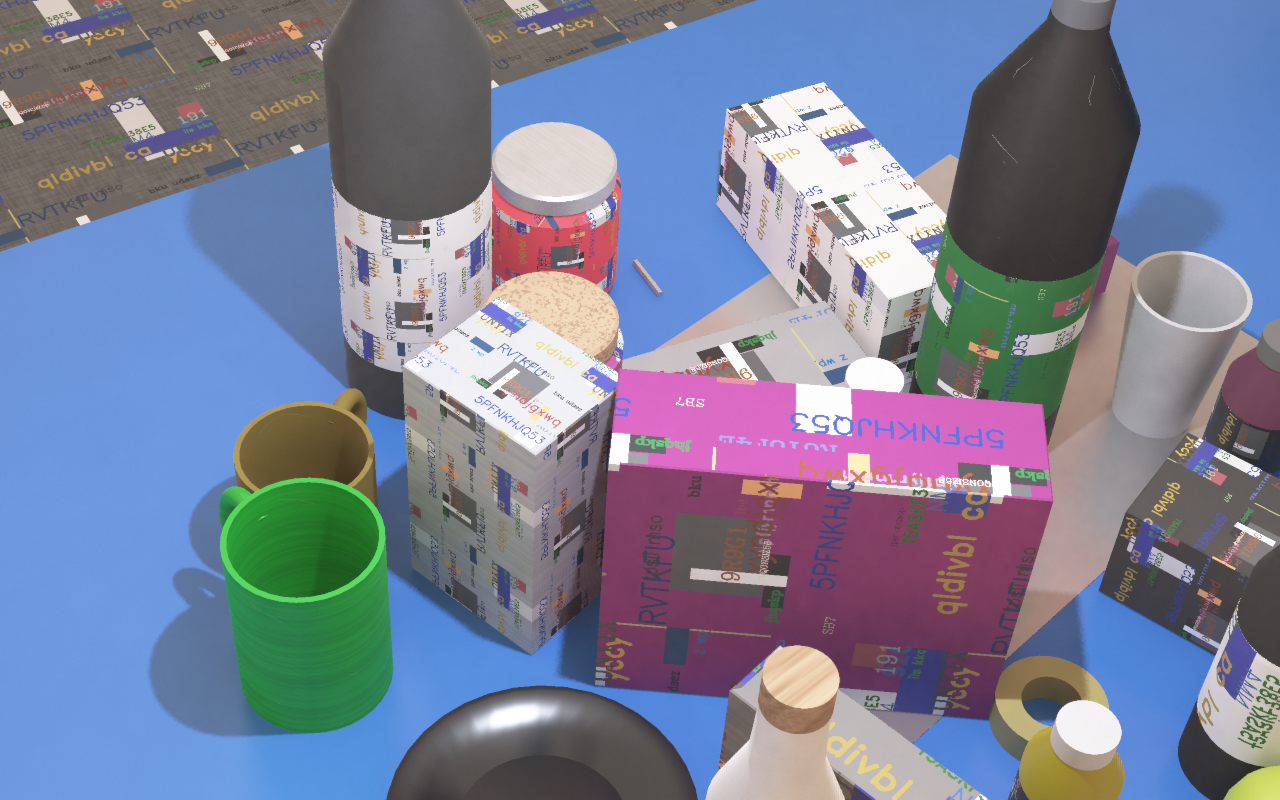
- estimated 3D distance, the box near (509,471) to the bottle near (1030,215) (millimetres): 300
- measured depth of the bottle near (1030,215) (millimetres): 1015
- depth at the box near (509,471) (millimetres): 960
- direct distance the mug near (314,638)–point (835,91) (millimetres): 645
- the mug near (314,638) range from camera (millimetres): 952
